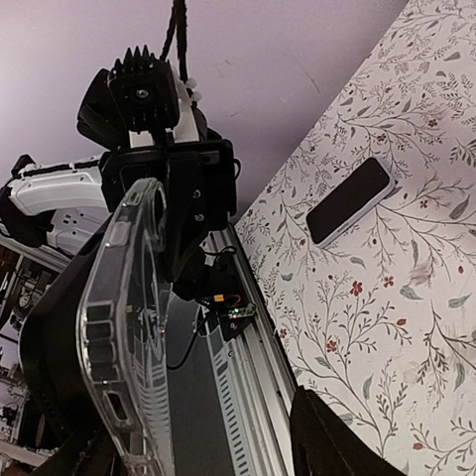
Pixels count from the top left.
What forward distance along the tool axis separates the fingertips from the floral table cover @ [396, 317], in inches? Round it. Looks like 7 in.
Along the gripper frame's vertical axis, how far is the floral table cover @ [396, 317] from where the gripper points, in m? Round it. Go 0.13 m down.
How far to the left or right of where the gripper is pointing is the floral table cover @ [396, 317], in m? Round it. 0.21 m to the right or so.
